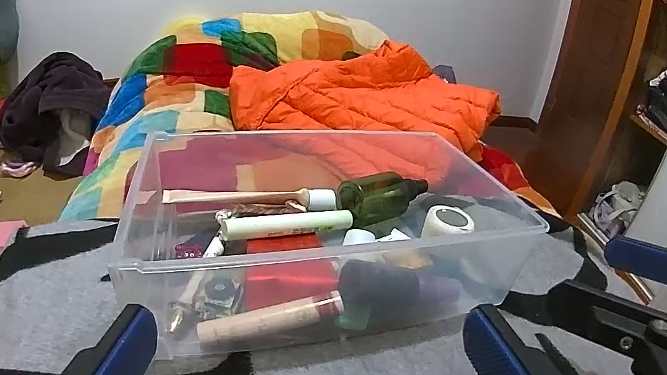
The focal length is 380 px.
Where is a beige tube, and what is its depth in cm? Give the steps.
Location: (309, 310)
Endpoints: (197, 337), (342, 303)
Size in the image = √((342 − 197)² + (337 − 303)²) = 149 px
Physical size ≈ 8.0 cm
Depth = focal length × physical size / size in the image = 380 × 8.0 / 149 = 20.4 cm
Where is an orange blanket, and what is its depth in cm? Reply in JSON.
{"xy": [302, 106], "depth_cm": 62.6}
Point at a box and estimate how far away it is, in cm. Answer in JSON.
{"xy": [447, 274], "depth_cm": 21.0}
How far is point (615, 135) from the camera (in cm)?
111.9
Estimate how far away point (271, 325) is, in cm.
19.6
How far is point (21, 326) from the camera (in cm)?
18.4
